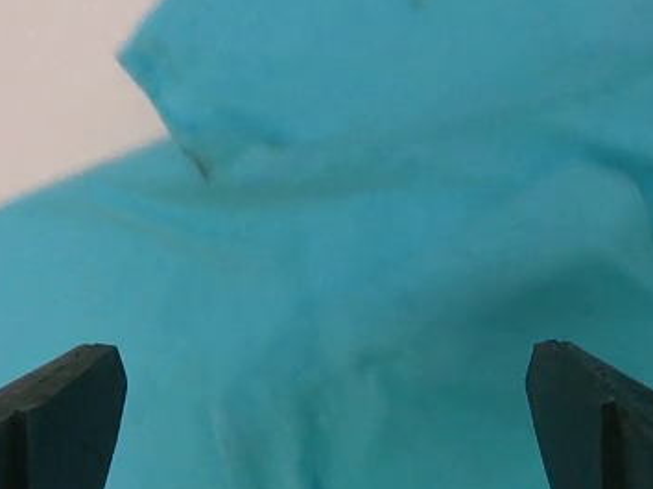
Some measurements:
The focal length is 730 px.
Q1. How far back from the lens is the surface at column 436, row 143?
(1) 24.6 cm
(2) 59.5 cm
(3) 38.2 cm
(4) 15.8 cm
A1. 1

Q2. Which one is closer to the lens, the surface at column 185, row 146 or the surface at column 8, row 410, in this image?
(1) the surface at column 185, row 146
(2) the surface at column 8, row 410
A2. 2

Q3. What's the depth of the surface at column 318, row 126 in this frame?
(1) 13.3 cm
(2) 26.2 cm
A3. 2

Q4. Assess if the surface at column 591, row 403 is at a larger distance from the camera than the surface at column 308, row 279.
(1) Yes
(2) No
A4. 2

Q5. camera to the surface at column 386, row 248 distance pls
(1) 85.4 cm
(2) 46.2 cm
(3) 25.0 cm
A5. 3

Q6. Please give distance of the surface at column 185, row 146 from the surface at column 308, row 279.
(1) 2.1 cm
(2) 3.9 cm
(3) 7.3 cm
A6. 3

